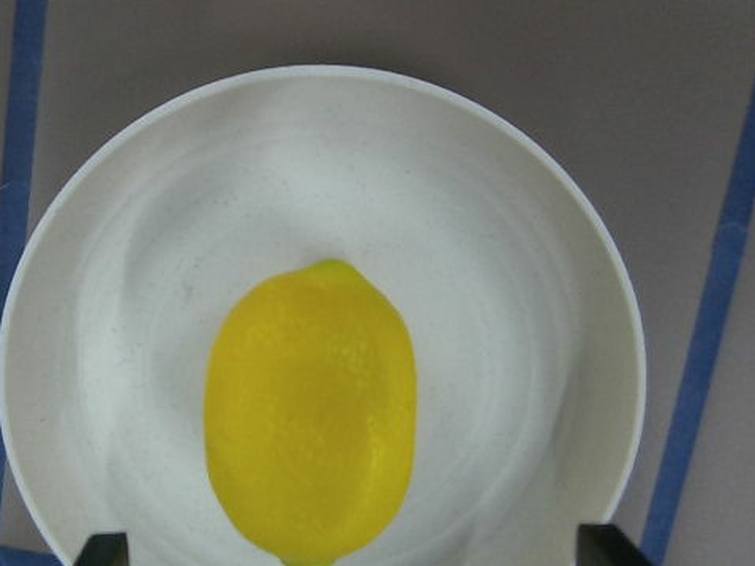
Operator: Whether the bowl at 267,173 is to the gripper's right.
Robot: nope
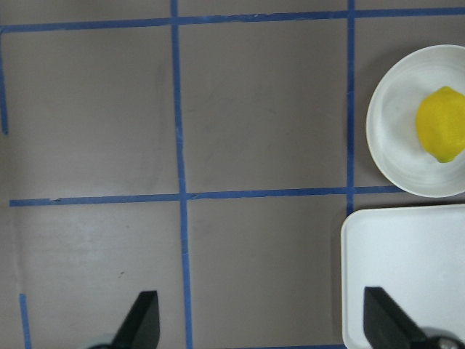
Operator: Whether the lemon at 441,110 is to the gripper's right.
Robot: yep
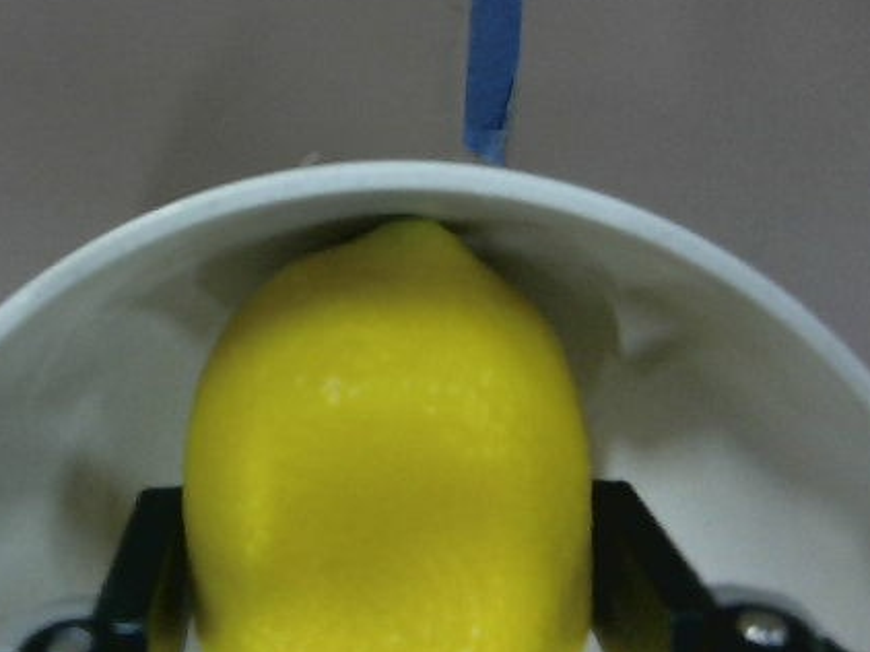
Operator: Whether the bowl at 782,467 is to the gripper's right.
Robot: yep
